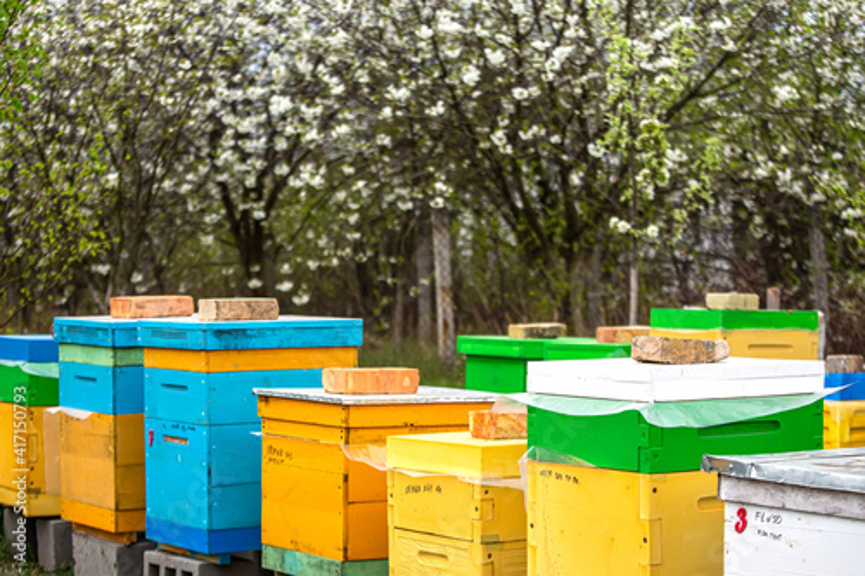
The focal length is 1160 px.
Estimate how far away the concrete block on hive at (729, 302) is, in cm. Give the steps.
Edges: (704, 300), (759, 301)
Real span ≈ 33.7 cm
Span in the image = √((759 − 704)² + (301 − 300)²) = 55 px
Depth = focal length × real span ÷ span in the image = 1160 × 33.7 ÷ 55 = 710.8 cm
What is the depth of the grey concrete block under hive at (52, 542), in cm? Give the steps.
Edges: (54, 518), (54, 571)
Real span ≈ 30.7 cm
Span in the image = 571 − 518 = 53 px
Depth = focal length × real span ÷ span in the image = 1160 × 30.7 ÷ 53 = 671.9 cm
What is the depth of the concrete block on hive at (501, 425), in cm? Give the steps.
Edges: (469, 425), (526, 425)
Real span ≈ 21.0 cm
Span in the image = 526 − 469 = 57 px
Depth = focal length × real span ÷ span in the image = 1160 × 21.0 ÷ 57 = 427.4 cm
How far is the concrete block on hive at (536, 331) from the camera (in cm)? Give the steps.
Edges: (507, 330), (566, 330)
Real span ≈ 34.8 cm
Span in the image = 566 − 507 = 59 px
Depth = focal length × real span ÷ span in the image = 1160 × 34.8 ÷ 59 = 684.2 cm
